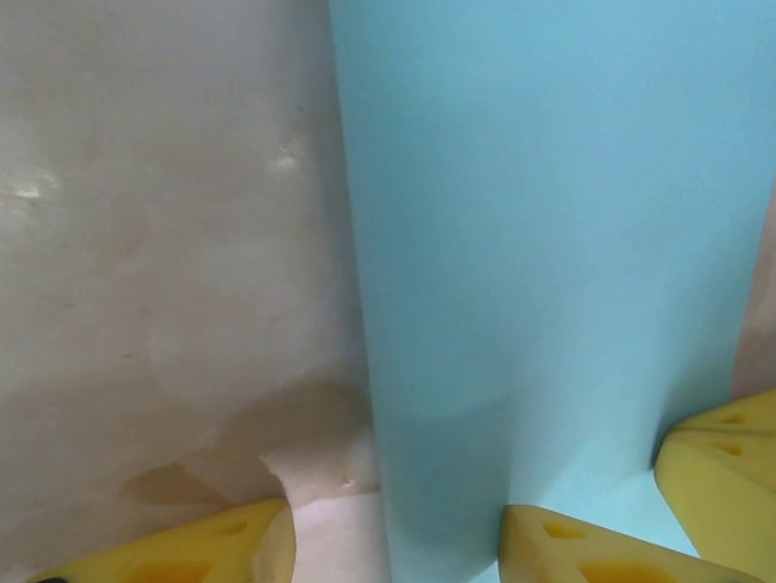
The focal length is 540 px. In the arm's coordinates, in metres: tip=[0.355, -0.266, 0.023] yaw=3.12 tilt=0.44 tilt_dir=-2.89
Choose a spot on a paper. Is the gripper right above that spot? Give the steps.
Paper: at (562, 163)
Spot straight below the gripper: (380, 506)
Offset right in the image ≈ 0.032 m
Offset up in the image ≈ 0.061 m
Image right, in the arm's axes = (cos(yaw), sin(yaw)) = (cos(3.12), sin(3.12)) = (-1.000, 0.022)
Image up, in the arm's axes = (-sin(yaw), cos(yaw)) = (-0.022, -1.000)
Move = offset right × image right + offset up × image up = 0.032 × (-1.000, 0.022) + 0.061 × (-0.022, -1.000) = (-0.033, -0.060) m
Goal = tip + move = (0.355, -0.266) + (-0.033, -0.060) = (0.322, -0.326) m
Length of the move = √((-0.033)² + (-0.060)²) = 0.068 m
Lined up (within 0.02 m)? 0.068 ≥ 0.02, so no
